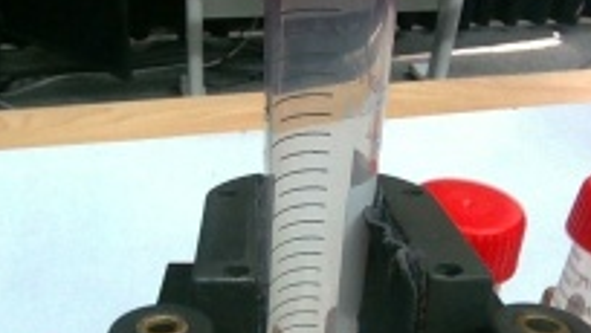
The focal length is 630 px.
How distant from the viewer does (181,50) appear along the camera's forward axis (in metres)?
2.154

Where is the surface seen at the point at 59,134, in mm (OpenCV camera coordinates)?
(-163, -22, 426)

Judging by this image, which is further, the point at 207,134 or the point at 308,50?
the point at 207,134

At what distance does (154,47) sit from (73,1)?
0.520 meters

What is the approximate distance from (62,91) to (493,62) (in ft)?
4.716

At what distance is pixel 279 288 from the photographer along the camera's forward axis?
0.276 feet

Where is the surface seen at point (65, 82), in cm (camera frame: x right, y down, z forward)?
(-70.5, -25.5, 190.1)

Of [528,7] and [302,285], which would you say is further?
[528,7]

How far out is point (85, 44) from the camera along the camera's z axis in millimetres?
1694

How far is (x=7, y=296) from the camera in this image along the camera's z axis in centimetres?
26.4

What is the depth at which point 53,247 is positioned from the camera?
295 millimetres

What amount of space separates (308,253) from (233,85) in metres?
1.861

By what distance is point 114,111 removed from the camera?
0.462 meters

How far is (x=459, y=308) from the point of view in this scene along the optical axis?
0.232 ft

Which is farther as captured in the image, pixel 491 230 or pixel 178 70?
pixel 178 70

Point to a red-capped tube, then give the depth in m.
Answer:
(323, 192), 0.077 m

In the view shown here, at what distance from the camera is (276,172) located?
0.078 metres

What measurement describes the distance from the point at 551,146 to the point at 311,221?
14.98 inches
